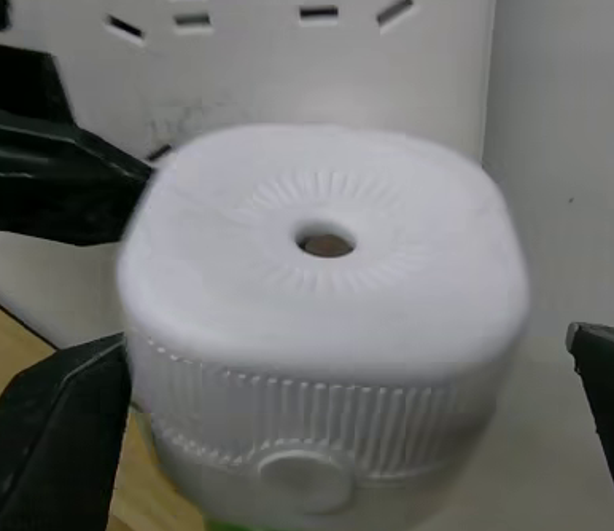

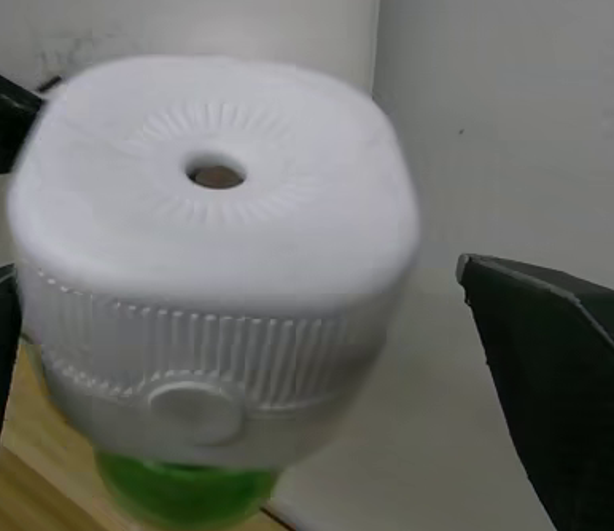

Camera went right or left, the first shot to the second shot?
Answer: right
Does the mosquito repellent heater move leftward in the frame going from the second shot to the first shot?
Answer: no
